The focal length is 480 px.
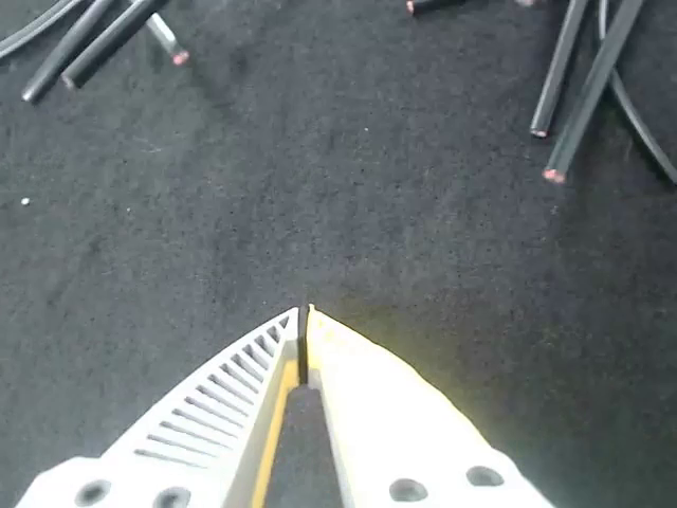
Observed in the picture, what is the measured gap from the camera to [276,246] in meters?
0.153

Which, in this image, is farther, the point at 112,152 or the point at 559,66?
the point at 112,152

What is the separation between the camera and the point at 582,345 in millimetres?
135

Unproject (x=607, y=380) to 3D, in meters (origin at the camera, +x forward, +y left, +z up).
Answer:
(0.134, -0.078, -0.037)

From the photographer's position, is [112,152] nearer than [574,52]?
No

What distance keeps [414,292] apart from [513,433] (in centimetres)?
4.7

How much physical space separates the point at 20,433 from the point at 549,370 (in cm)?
16.9

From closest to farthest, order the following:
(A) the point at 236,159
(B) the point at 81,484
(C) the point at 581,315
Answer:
(B) the point at 81,484
(C) the point at 581,315
(A) the point at 236,159

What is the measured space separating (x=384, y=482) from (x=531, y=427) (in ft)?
0.258

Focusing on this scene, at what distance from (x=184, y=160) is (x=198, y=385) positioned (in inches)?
3.46

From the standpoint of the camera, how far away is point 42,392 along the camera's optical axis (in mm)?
161

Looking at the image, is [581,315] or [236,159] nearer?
[581,315]

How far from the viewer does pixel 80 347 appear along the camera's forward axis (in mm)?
161

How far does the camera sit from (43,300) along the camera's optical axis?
16.4cm

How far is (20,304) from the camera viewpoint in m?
0.166

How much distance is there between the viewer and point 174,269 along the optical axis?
158 mm

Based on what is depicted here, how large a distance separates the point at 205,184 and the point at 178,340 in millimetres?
51

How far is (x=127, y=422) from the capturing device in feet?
0.509

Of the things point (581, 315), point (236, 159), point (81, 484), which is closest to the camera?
point (81, 484)

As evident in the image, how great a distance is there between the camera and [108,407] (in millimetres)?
157

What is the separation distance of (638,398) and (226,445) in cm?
11.4

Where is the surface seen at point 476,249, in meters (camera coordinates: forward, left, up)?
(0.143, -0.044, -0.001)

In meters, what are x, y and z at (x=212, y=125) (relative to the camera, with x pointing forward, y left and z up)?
(0.160, 0.038, 0.040)
